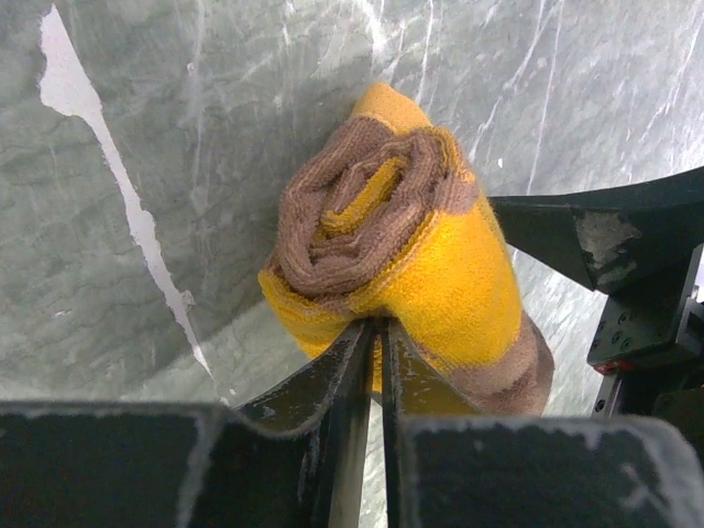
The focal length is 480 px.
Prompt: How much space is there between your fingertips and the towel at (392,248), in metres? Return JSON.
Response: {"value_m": 0.035}

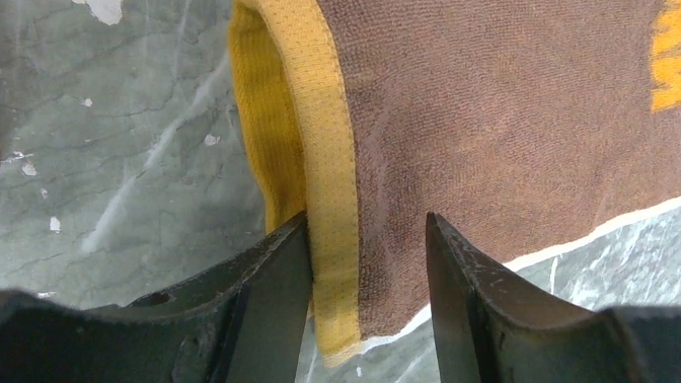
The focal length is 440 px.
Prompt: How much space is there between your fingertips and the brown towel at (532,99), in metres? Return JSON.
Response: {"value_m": 0.088}

